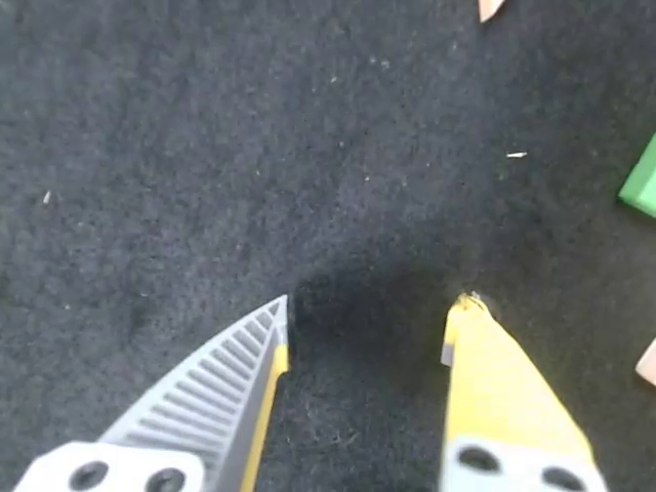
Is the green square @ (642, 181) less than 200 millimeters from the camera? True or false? True.
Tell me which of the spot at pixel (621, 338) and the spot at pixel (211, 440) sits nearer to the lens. spot at pixel (211, 440)
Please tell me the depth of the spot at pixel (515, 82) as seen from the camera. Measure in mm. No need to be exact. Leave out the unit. 117
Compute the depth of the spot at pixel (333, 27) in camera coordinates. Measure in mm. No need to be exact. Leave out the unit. 113
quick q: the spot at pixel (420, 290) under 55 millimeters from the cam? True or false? False.
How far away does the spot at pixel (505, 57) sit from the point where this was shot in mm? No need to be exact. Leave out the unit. 115
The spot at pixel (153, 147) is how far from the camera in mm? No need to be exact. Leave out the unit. 121
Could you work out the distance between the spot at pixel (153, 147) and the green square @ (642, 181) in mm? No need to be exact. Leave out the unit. 125
